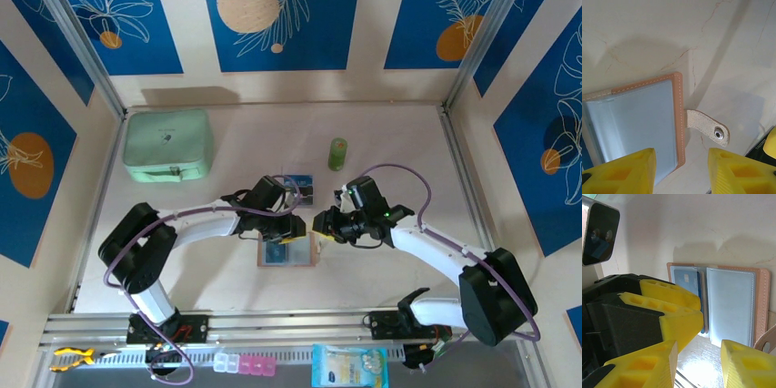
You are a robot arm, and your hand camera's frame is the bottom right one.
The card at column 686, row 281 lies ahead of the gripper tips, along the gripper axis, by thirteen centimetres.
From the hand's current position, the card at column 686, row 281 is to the left.
